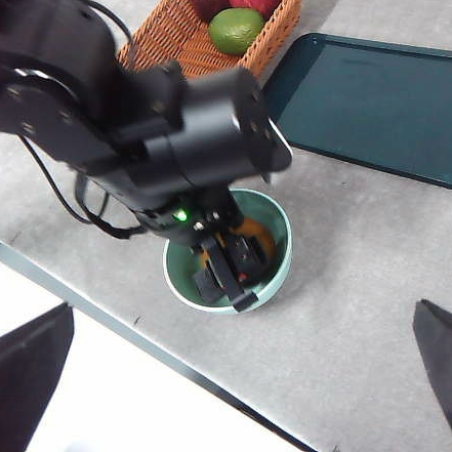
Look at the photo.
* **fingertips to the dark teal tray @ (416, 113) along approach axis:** 14.8 in
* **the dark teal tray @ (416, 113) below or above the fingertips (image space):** above
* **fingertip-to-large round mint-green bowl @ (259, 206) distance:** 12.2 in
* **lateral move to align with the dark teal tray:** 7.0 in to the right
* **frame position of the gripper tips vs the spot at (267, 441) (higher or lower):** higher
